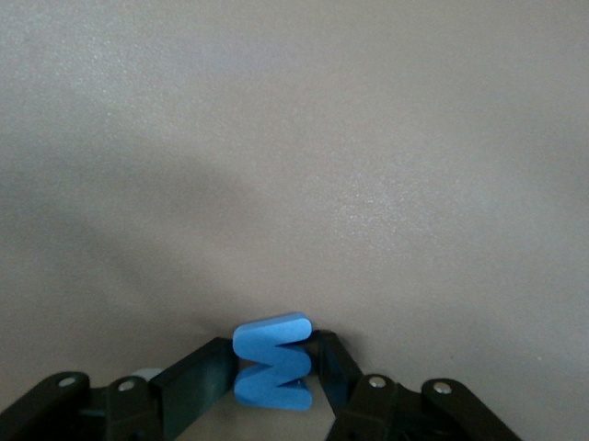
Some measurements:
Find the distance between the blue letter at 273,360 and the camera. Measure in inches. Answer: approximately 5.4 in
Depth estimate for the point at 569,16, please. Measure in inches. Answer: approximately 6.1 in
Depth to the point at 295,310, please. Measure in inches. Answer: approximately 5.8 in
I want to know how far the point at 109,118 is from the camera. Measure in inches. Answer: approximately 5.2 in
